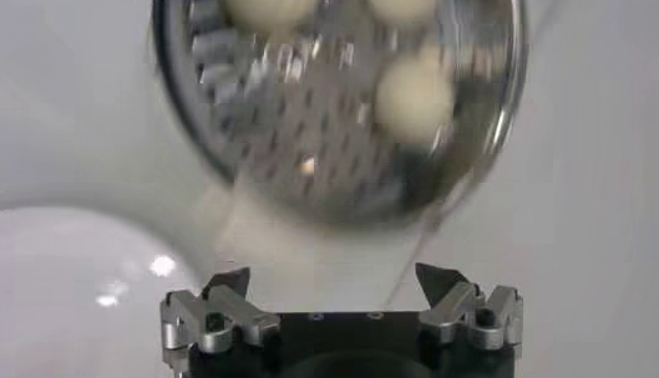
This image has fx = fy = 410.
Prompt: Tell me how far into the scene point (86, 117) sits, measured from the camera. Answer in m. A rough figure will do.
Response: 0.38

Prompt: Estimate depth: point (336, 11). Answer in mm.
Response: 336

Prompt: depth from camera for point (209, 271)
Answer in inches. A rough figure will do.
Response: 18

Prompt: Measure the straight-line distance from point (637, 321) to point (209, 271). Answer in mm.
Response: 436

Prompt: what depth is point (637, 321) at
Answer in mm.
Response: 403

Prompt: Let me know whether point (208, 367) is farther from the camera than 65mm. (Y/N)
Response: Y

